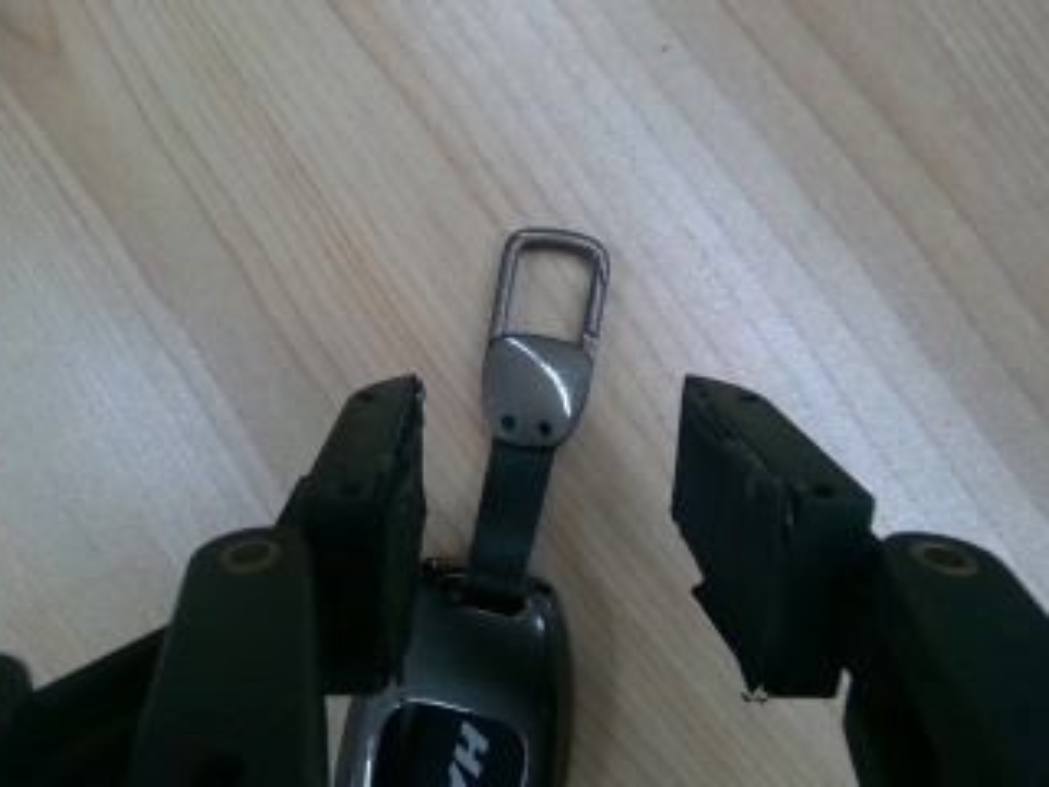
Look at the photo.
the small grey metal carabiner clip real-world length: 1.7 in
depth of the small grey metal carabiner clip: 5.3 in
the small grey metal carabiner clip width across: 0.8 in
